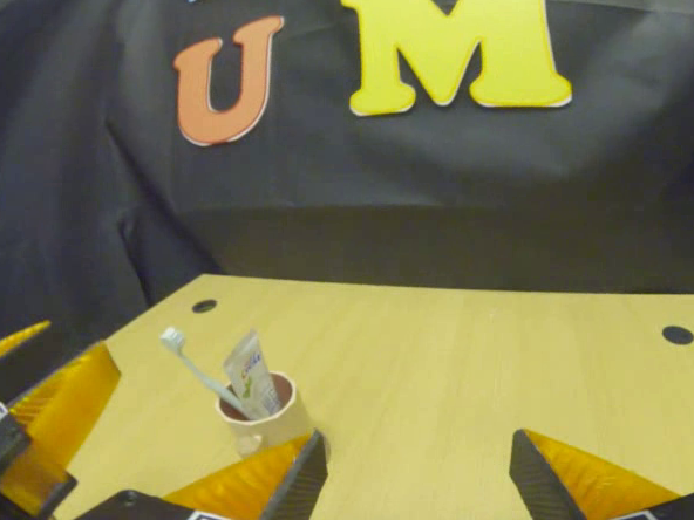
sensor-to-point x=465, y=494 distance (centimeters): 26
point x=212, y=42 distance from viewpoint (centimeters): 60
point x=512, y=417 z distance from camera (centimeters): 33
